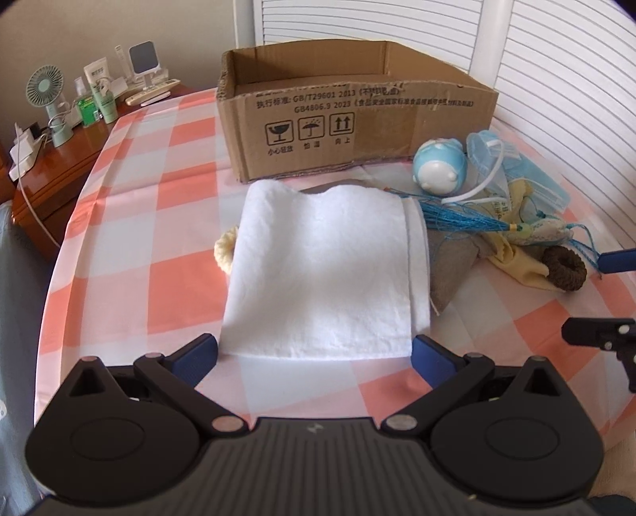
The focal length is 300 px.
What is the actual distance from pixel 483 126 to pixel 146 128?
0.40 meters

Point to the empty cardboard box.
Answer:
[357,111]

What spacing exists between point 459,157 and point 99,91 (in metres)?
0.67

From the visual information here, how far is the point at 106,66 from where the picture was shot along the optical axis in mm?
398

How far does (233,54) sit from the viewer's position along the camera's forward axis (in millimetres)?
325

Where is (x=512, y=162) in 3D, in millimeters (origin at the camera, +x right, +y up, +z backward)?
(149, 78, -177)

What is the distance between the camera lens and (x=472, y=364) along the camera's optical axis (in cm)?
8.1

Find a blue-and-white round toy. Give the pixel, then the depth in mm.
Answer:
(439,167), 202 mm

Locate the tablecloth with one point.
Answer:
(139,237)

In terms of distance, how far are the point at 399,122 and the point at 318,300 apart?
0.17 meters

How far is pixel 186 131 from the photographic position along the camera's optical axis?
11.94 inches

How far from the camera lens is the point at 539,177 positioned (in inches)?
7.80

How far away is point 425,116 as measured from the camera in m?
0.22

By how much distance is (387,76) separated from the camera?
39.2 cm

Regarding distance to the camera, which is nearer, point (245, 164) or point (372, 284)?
point (372, 284)

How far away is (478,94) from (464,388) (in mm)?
257

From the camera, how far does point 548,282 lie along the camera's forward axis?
0.558ft

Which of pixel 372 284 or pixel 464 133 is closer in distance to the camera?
pixel 372 284

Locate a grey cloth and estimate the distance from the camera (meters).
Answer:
[451,258], 0.166 meters

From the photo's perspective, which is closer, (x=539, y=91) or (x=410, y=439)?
(x=410, y=439)

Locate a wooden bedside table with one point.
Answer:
(52, 158)

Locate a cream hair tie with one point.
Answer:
(224,252)

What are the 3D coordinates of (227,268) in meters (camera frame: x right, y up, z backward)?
(-0.054, -0.002, -0.179)
